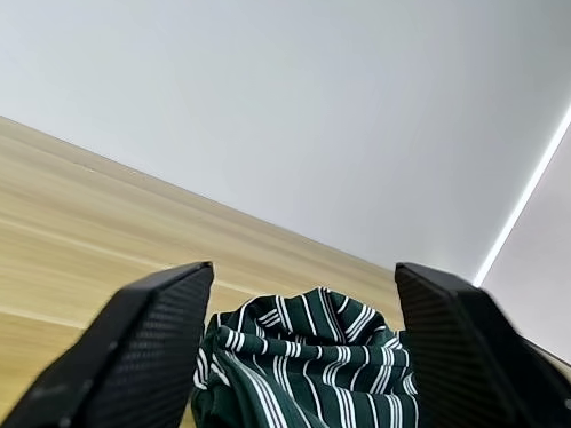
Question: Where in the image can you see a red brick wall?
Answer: I can't see the red brick wall here.

